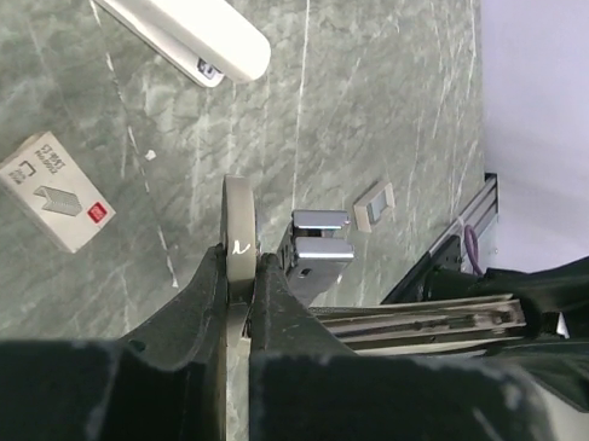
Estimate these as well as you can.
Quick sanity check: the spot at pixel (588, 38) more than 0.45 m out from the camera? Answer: yes
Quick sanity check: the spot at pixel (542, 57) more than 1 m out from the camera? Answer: no
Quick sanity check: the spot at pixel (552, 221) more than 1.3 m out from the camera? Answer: no
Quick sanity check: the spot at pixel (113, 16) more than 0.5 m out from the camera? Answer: no
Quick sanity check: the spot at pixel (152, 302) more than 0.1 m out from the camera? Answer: yes
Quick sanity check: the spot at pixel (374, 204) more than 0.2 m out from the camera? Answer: yes
